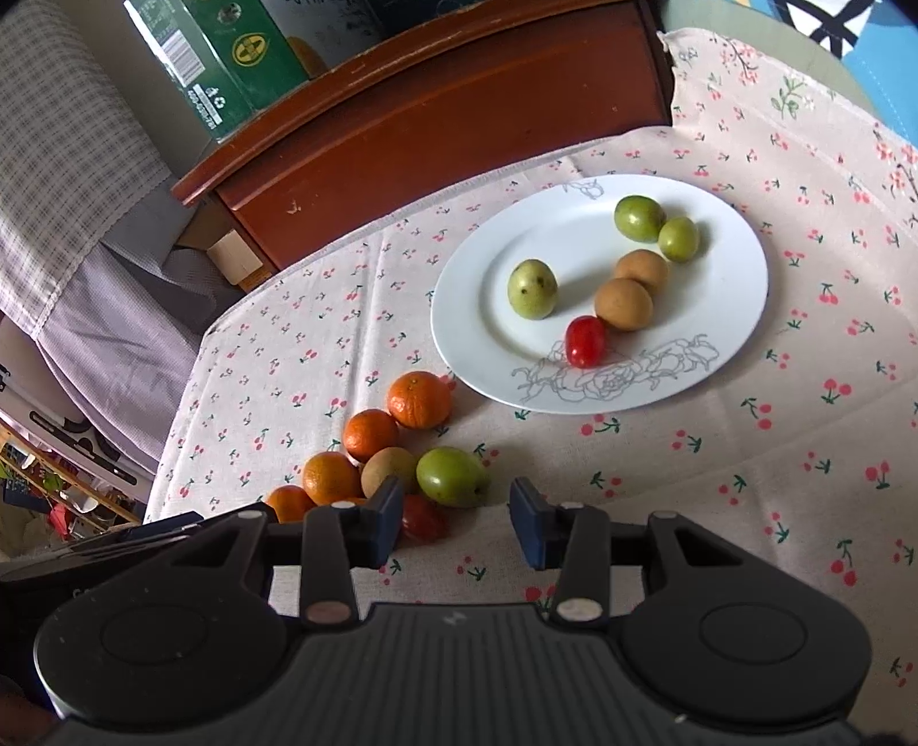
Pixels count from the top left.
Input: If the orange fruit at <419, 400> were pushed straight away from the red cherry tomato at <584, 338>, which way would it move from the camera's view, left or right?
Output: left
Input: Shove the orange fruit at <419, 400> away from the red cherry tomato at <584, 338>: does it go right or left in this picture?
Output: left
